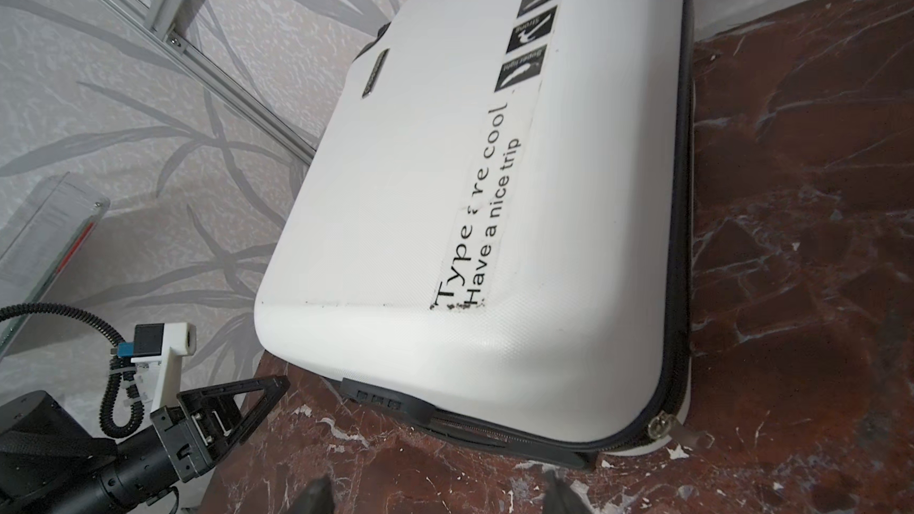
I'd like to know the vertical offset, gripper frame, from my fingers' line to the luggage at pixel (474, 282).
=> On the wrist cam picture, the luggage at pixel (474, 282) is away from where the fingers aim, vertically, by 2.0 centimeters up.
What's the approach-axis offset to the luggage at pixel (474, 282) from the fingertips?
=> Along where the gripper points, the separation between its tips and the luggage at pixel (474, 282) is 7.8 centimeters.
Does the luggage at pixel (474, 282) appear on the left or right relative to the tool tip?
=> Measured against the claw, the luggage at pixel (474, 282) lies right.
